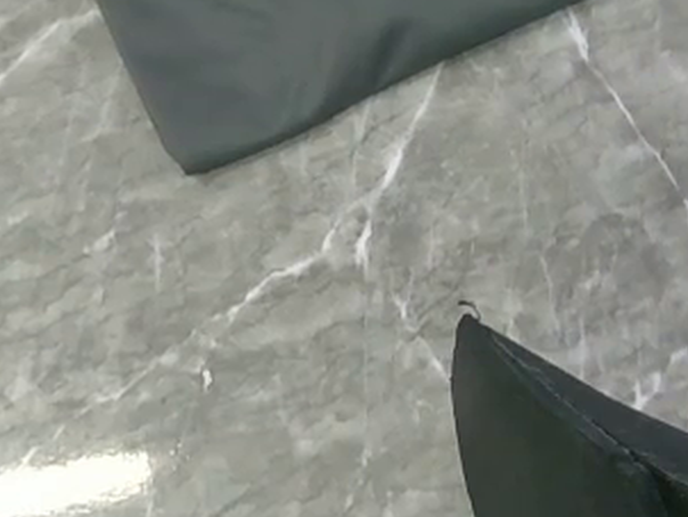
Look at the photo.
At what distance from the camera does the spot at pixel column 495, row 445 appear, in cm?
13.0 cm.

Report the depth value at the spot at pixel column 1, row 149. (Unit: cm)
43.5 cm.

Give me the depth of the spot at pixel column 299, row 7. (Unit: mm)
417 mm.

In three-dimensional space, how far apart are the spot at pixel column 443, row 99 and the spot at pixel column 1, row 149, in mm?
220 mm.

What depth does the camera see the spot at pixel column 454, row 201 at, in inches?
16.3 in.

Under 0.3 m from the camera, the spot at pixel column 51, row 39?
No.

